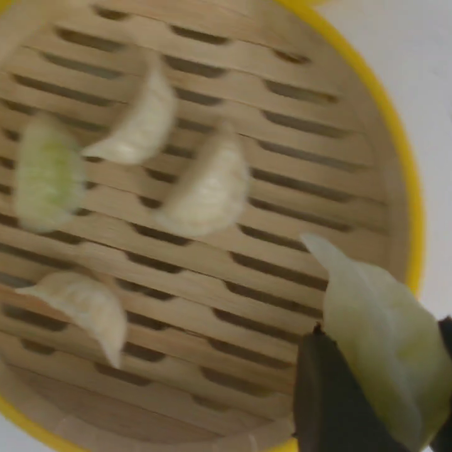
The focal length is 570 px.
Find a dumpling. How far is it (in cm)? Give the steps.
Location: (201, 209)
Edge pixels: (180, 235), (242, 152)
Size in the image = sqrt((242 - 180)^2 + (235 - 152)^2) = 104 px
Physical size: about 4.8 cm
Depth = focal length * physical size / size in the image = 570 * 4.8 / 104 = 26.3 cm
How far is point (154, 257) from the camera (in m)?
0.28
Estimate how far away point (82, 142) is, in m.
0.28
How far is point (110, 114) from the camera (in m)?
0.28
